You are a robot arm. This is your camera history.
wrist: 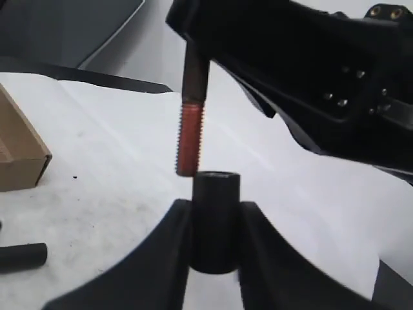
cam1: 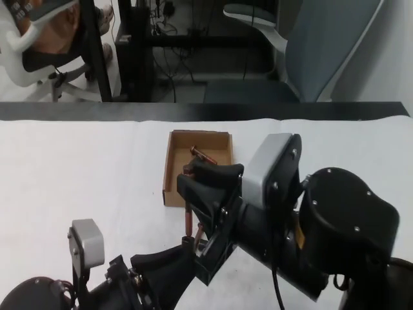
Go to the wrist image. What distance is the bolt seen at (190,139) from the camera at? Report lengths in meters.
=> approximately 0.108 meters
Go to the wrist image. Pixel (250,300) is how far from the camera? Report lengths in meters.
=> approximately 0.088 meters
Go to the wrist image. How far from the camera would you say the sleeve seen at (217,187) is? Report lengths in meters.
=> approximately 0.108 meters
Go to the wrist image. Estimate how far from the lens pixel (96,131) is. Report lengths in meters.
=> approximately 0.477 meters
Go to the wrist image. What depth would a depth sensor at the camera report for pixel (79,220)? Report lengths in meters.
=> approximately 0.315 meters
